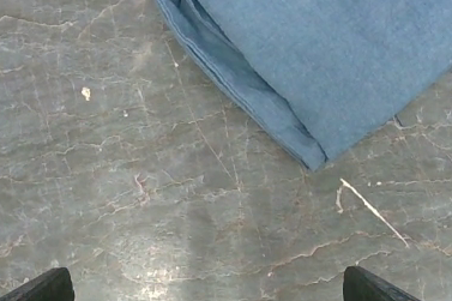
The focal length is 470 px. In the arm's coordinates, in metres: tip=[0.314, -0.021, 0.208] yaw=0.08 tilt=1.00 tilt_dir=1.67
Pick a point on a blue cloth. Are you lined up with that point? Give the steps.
Blue cloth: at (320, 26)
Going straight down, the gripper lands at: (217, 272)
Gap right in the picture ≈ 0.073 m
Gap up in the picture ≈ 0.167 m
Picture right, in the arm's axes = (cos(yaw), sin(yaw)) = (cos(0.08), sin(0.08)) = (0.997, 0.080)
Picture up, in the arm's axes = (-sin(yaw), cos(yaw)) = (-0.080, 0.997)
Move = gap right × picture right + gap up × picture up = 0.073 × (0.997, 0.080) + 0.167 × (-0.080, 0.997) = (0.059, 0.172) m
New position = tip + move = (0.314, -0.021) + (0.059, 0.172) = (0.373, 0.151) m
Distance to move = √(0.059² + 0.172²) = 0.182 m
Lined up (within 0.02 m)? 0.182 ≥ 0.02, so no
